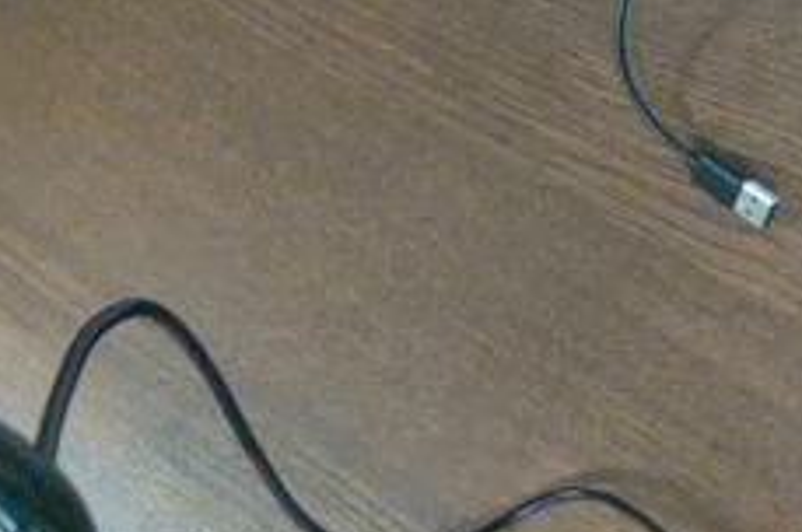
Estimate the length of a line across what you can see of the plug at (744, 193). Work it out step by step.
True size ~ 3.3 cm
Opposite edges: (695, 155), (772, 215)
Apparent size = sqrt((772 - 695)**2 + (215 - 155)**2) = 98 px
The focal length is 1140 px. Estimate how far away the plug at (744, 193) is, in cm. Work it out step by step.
Depth = focal length * true size / apparent size = 1140 * 3.3 / 98 = 38.4 cm
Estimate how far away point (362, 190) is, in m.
0.460
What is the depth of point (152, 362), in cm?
47.4
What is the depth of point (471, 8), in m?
0.473
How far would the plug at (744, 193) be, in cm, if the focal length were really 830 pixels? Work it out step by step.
Depth = focal length * true size / apparent size = 830 * 3.3 / 98 = 27.9 cm
